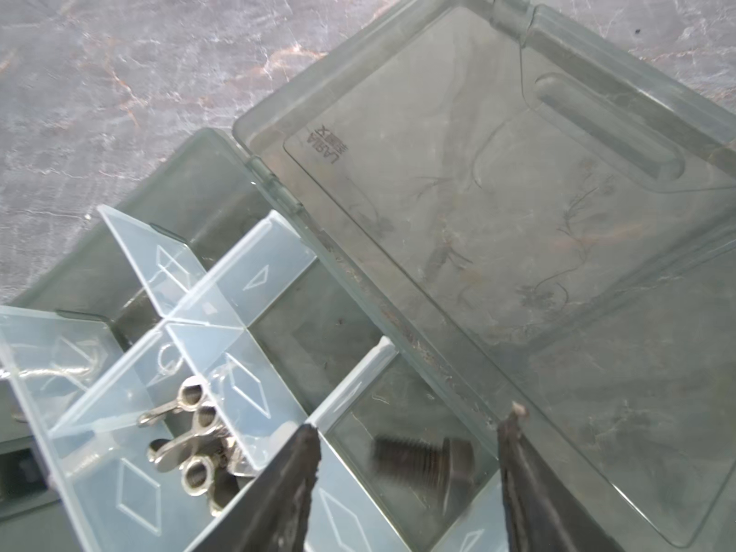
Depth to the surface at <731, 172>, please.
Options: 9.4 centimetres | 5.7 centimetres | 15.3 centimetres

15.3 centimetres

Depth of the surface at <594, 230> from the viewer?
Options: 16.5 centimetres | 7.8 centimetres | 1.8 centimetres | 3.7 centimetres

16.5 centimetres

Quick one: depth of the surface at <203, 110>?
Options: 8.3 centimetres | 14.5 centimetres | 25.4 centimetres | 4.7 centimetres

25.4 centimetres

how far is the surface at <731, 172> from the surface at <523, 129> in real life
Options: 11.5 centimetres | 19.3 centimetres

11.5 centimetres

Need depth of the surface at <392, 184> from the camera.
Options: 36.2 centimetres | 65.8 centimetres | 119.7 centimetres | 19.9 centimetres

19.9 centimetres

which is deeper the surface at <523, 129> or the surface at <697, 331>
Options: the surface at <523, 129> | the surface at <697, 331>

the surface at <523, 129>

The surface at <721, 169> — depth?
Options: 22.9 centimetres | 7.1 centimetres | 10.5 centimetres | 15.5 centimetres

15.5 centimetres

